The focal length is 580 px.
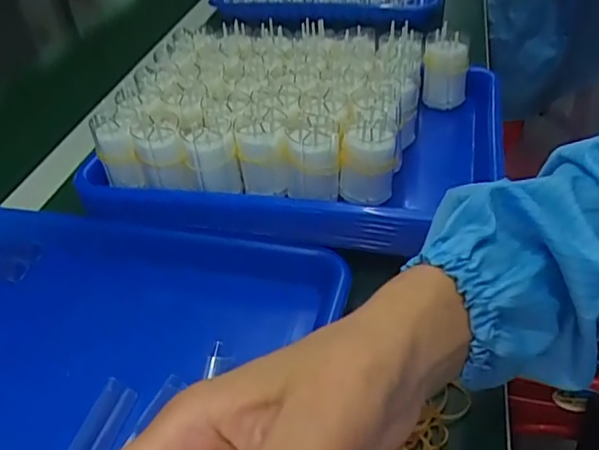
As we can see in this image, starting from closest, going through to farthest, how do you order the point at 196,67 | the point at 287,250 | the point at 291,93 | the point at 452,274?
the point at 452,274
the point at 287,250
the point at 291,93
the point at 196,67

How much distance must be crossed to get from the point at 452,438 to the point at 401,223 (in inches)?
5.45

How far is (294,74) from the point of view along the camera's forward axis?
0.485 meters

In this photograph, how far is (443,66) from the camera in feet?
1.736

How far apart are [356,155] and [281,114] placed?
68mm

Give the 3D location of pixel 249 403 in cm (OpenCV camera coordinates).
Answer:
(-1.6, 5.6, 18.2)

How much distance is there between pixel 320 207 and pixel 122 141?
170 mm

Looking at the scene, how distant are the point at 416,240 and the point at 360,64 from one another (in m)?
0.181

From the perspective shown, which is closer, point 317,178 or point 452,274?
point 452,274

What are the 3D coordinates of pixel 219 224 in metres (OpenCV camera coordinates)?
(-0.059, 0.000, 0.430)

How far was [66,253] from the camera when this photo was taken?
1.483 feet

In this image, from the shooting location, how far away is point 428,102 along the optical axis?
550mm

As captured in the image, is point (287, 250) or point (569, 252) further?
point (287, 250)

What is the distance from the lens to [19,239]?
46.9 cm

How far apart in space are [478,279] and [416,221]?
0.156m

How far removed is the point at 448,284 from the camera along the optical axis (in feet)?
0.759

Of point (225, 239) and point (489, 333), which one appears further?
point (225, 239)

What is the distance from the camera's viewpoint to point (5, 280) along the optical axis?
0.454 metres

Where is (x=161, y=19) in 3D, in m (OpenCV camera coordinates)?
(-0.319, -0.475, 1.338)

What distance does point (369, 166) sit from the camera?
413 millimetres

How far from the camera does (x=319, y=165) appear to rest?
1.353 ft

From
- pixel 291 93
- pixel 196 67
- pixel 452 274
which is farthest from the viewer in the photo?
pixel 196 67

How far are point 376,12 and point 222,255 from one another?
489mm
